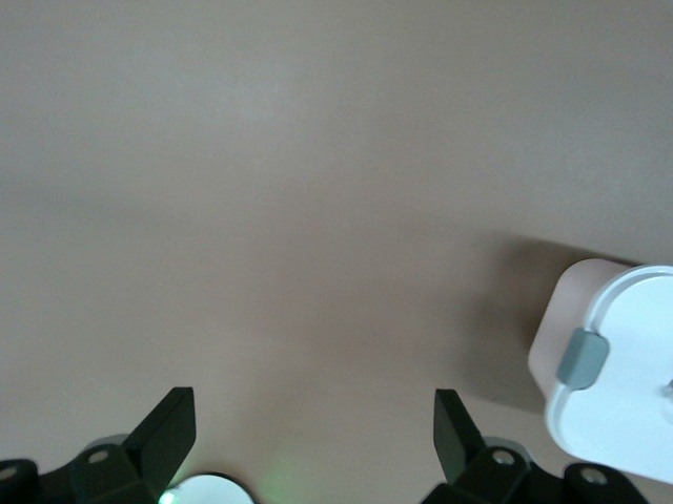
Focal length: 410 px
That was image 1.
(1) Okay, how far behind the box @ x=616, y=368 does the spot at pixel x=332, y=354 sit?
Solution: 191mm.
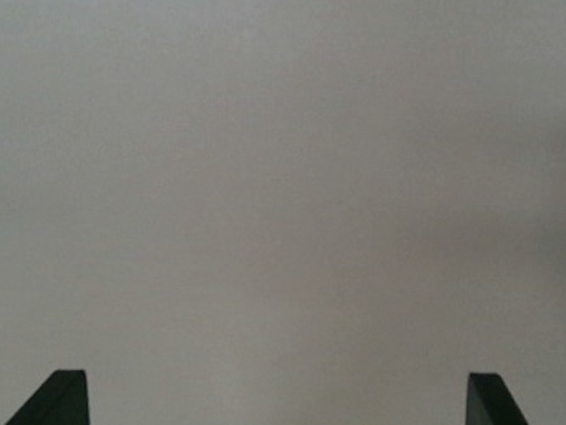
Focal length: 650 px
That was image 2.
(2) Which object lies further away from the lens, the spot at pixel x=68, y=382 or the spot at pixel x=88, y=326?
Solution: The spot at pixel x=88, y=326.
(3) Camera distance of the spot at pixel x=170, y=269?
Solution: 651mm.
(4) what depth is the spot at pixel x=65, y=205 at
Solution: 647mm.
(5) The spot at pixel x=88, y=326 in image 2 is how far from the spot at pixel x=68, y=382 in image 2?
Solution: 555mm.
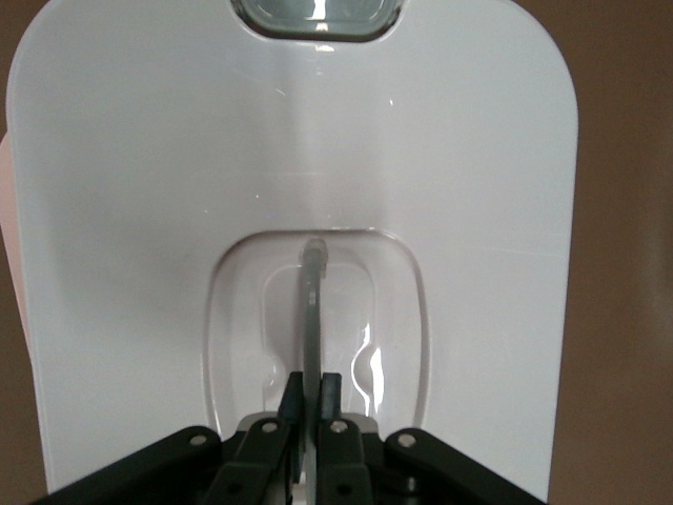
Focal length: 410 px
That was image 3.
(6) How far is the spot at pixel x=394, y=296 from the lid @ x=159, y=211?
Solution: 126mm.
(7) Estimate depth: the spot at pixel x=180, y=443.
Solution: 109mm.
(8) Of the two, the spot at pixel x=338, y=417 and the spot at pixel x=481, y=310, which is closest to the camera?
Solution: The spot at pixel x=338, y=417.
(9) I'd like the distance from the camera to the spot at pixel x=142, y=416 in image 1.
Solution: 672mm.
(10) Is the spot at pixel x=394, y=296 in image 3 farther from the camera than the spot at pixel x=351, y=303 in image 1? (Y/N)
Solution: N.
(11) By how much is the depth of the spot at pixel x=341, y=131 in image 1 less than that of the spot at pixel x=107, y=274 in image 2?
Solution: 120mm.
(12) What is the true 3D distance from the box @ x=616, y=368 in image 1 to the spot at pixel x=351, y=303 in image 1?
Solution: 327mm.
